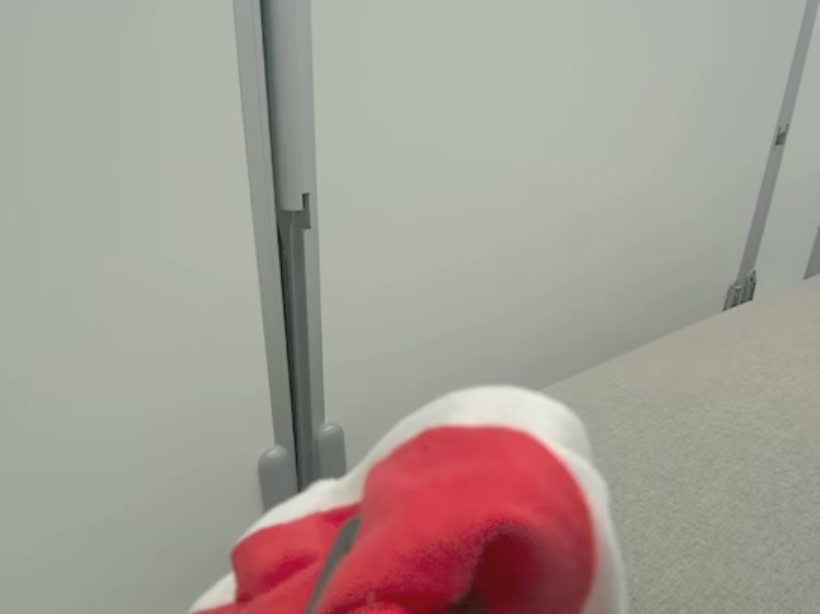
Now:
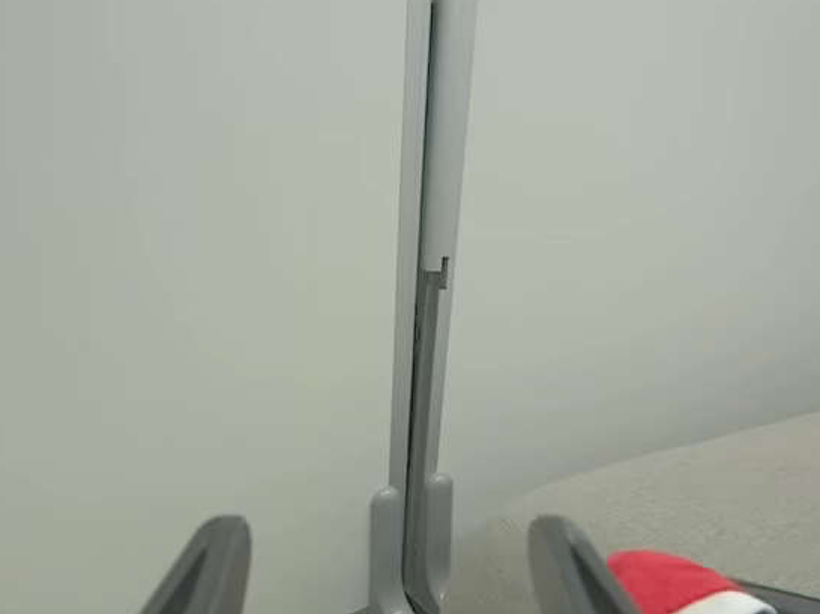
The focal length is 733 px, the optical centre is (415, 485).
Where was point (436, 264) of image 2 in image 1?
[296, 203]
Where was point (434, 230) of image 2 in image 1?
[289, 168]
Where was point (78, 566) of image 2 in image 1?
out of view
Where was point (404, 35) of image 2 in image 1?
out of view
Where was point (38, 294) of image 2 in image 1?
out of view
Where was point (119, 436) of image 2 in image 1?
out of view
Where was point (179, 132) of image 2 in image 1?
out of view
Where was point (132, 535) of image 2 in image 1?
out of view
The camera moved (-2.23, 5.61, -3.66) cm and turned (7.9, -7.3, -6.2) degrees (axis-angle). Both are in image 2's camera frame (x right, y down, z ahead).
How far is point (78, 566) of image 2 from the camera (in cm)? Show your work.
Same point in image 1: out of view, so can't triangulate
Estimated depth ≈ 67.0 cm
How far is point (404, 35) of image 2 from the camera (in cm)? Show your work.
Same point in image 1: out of view, so can't triangulate
Estimated depth ≈ 65.9 cm
